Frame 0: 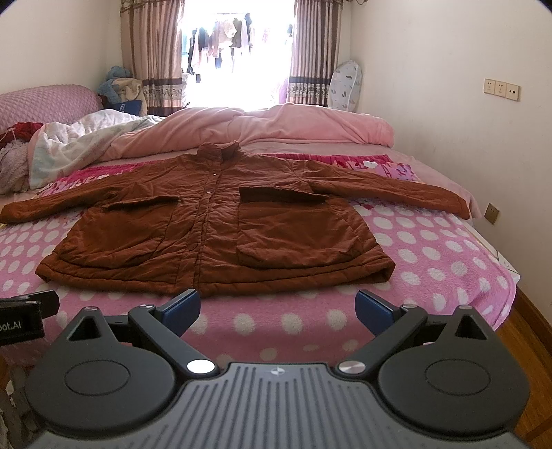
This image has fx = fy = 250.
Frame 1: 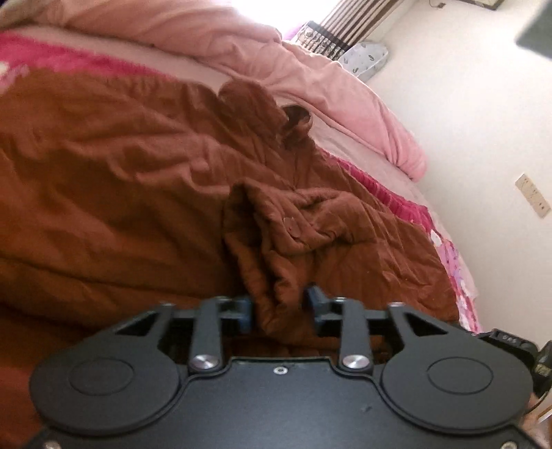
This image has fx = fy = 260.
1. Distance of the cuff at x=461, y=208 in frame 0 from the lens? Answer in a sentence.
The estimated depth of the cuff at x=461, y=208 in frame 0 from the camera is 21.2 inches.
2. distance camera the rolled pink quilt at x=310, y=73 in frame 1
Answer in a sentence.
Seen from the camera, the rolled pink quilt at x=310, y=73 in frame 1 lies at a depth of 26.5 inches.
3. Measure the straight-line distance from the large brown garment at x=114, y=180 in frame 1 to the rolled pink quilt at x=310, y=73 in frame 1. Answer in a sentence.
The real-world distance between the large brown garment at x=114, y=180 in frame 1 and the rolled pink quilt at x=310, y=73 in frame 1 is approximately 28.2 inches.
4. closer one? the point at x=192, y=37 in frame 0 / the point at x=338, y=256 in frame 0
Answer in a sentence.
Of the point at x=192, y=37 in frame 0 and the point at x=338, y=256 in frame 0, the lower depth value goes to the point at x=338, y=256 in frame 0.
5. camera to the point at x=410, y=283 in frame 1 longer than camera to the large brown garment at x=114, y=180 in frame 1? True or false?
true
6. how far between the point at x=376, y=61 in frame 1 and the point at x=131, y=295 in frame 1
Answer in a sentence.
The distance of the point at x=376, y=61 in frame 1 from the point at x=131, y=295 in frame 1 is about 99.2 inches.
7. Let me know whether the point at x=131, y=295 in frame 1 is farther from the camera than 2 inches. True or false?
true
